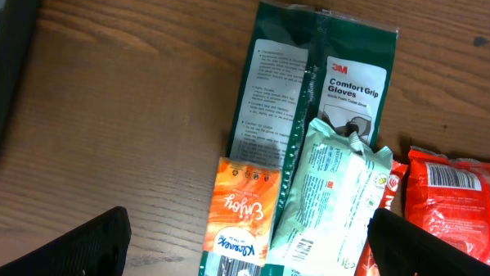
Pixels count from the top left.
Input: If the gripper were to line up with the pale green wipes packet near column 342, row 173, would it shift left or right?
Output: right
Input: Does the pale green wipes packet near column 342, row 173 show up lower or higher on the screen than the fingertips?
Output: higher
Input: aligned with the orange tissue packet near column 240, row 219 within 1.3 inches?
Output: no
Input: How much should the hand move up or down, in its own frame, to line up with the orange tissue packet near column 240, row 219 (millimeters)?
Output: 79 millimeters down
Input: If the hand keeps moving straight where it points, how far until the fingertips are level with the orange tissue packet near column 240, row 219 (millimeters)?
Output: ~81 millimeters
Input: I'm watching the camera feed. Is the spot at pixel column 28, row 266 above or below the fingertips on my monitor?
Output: below
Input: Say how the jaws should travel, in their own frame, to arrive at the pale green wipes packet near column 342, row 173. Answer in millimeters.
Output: 77 millimeters right, then 54 millimeters down, then 107 millimeters forward
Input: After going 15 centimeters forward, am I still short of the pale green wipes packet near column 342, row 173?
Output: no
